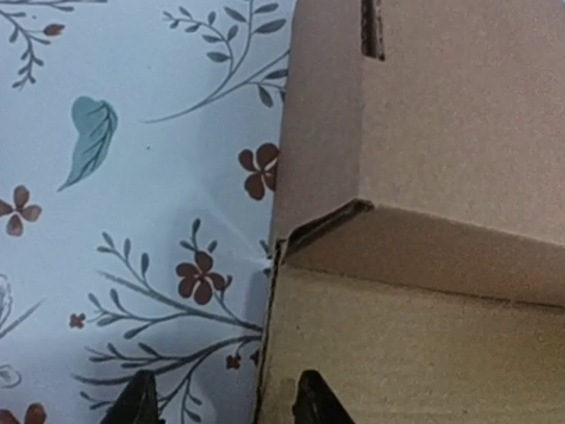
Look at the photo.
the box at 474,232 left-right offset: right by 49 millimeters
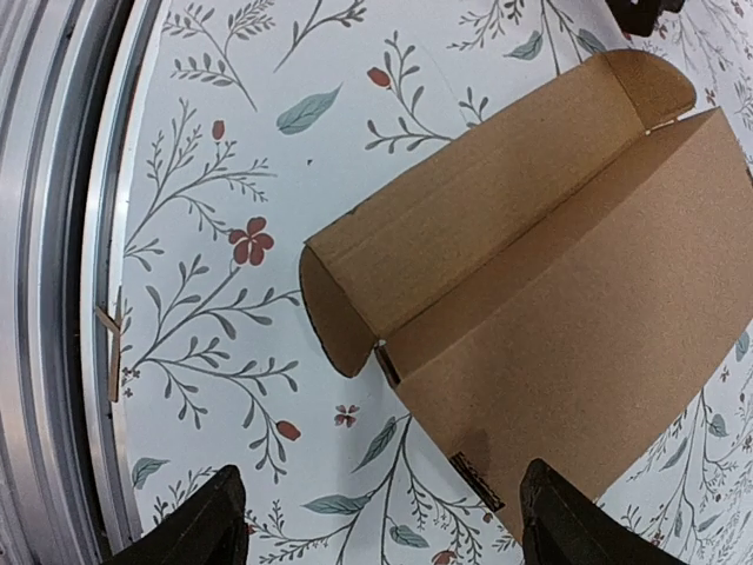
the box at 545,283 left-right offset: right by 49 millimeters
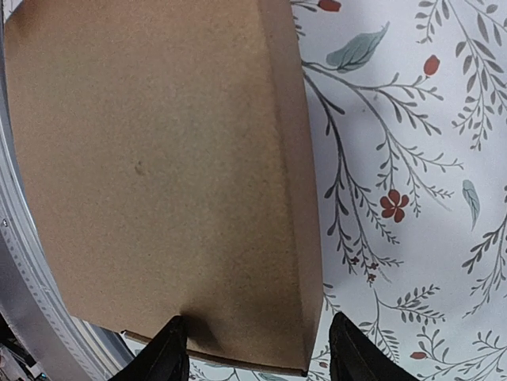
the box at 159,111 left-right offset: left by 27 millimeters
